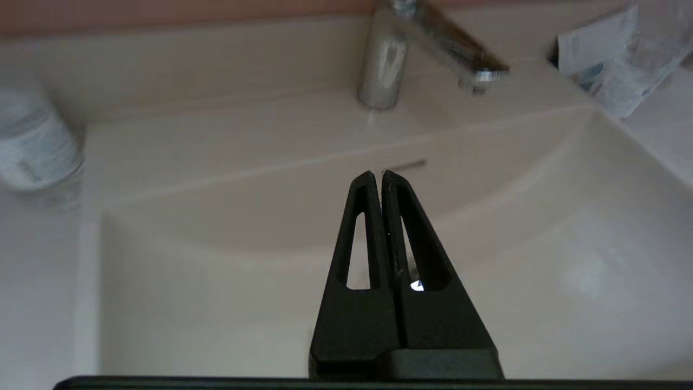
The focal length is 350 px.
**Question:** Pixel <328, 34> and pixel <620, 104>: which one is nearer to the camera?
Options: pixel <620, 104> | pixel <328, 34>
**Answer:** pixel <328, 34>

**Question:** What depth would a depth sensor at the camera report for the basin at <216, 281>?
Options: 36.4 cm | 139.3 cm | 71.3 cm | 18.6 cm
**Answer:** 36.4 cm

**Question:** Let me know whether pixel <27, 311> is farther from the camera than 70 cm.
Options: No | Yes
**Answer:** No

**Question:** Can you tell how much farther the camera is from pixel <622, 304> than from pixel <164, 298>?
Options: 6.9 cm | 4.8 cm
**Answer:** 6.9 cm

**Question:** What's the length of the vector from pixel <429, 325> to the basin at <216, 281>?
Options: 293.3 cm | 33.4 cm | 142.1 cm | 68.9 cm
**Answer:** 33.4 cm

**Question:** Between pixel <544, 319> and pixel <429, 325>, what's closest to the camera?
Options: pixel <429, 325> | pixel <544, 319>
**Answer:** pixel <429, 325>

